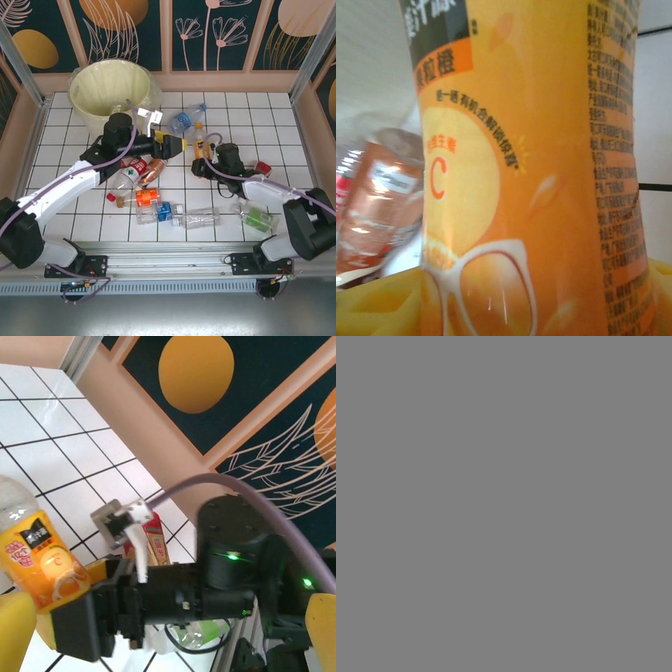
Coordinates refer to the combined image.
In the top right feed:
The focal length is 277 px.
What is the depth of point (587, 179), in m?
0.055
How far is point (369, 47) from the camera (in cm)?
22.9
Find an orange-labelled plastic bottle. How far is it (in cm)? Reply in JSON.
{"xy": [527, 176], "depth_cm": 5.2}
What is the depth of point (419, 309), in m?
0.062
